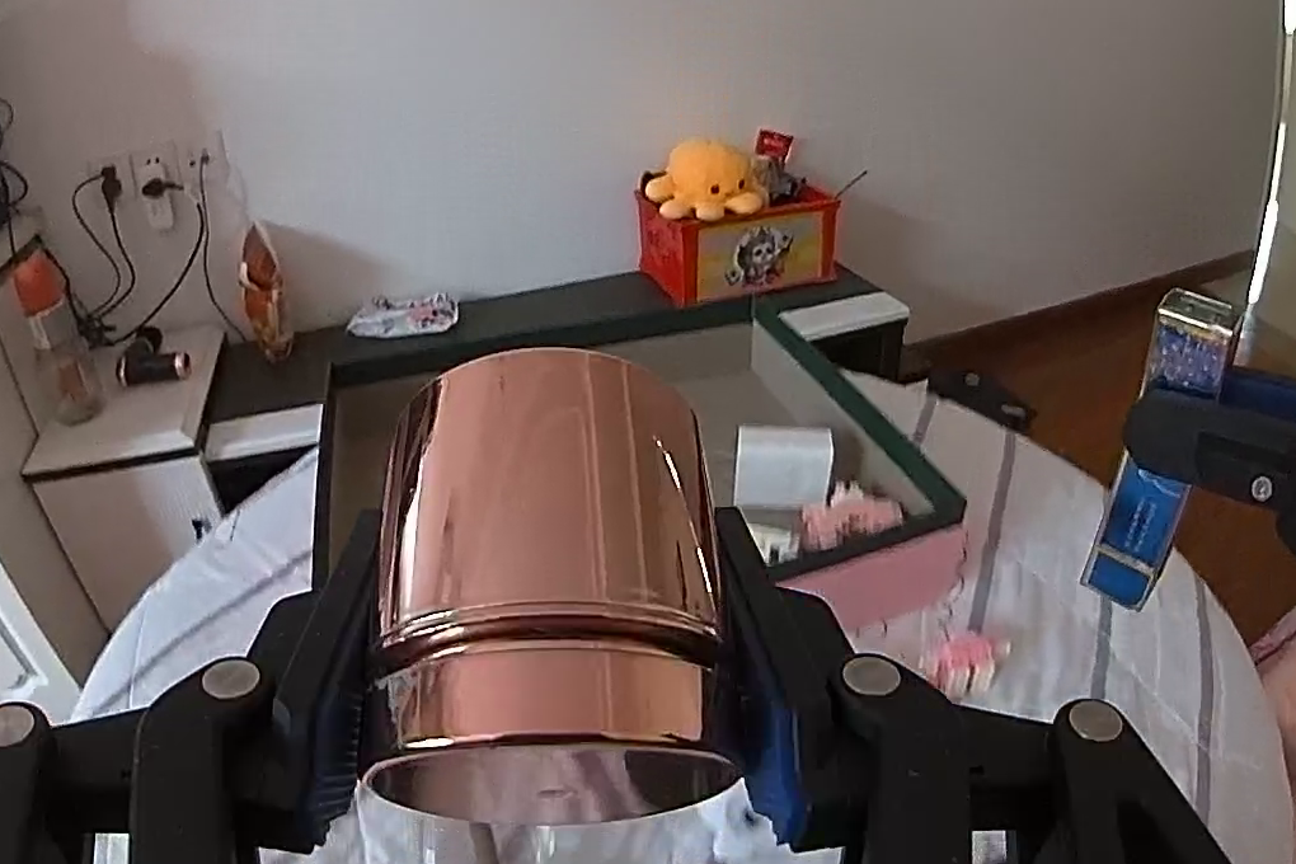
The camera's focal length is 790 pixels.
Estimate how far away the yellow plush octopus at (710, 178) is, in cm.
136.8
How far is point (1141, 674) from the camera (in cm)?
24.5
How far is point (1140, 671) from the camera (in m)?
0.25
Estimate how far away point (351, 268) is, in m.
1.39
